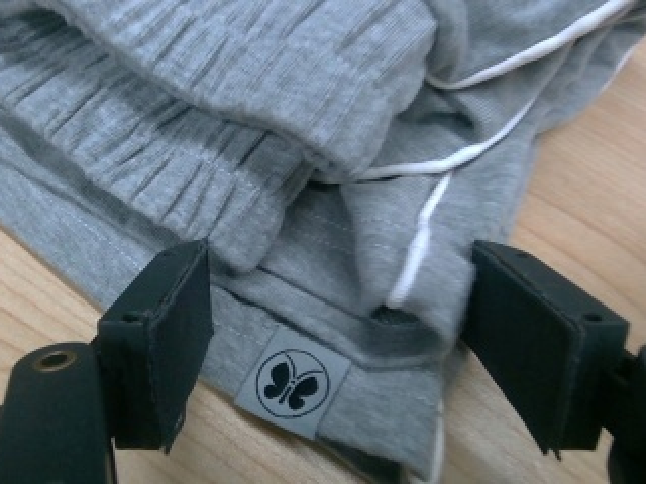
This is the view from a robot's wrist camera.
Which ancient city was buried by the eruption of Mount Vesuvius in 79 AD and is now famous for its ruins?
Pompeii was buried by the eruption of Mount Vesuvius in 79 AD.
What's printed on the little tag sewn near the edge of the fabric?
A black butterfly inside a circle
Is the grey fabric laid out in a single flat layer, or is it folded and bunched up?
The grey fabric is folded and bunched up.
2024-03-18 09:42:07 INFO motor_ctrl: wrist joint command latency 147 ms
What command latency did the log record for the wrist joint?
The log recorded a latency of 147 ms.
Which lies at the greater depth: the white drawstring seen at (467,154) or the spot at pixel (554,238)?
the spot at pixel (554,238)
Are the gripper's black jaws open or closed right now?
They're open.
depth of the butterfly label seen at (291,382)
10 centimeters
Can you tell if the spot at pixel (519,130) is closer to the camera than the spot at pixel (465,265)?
no
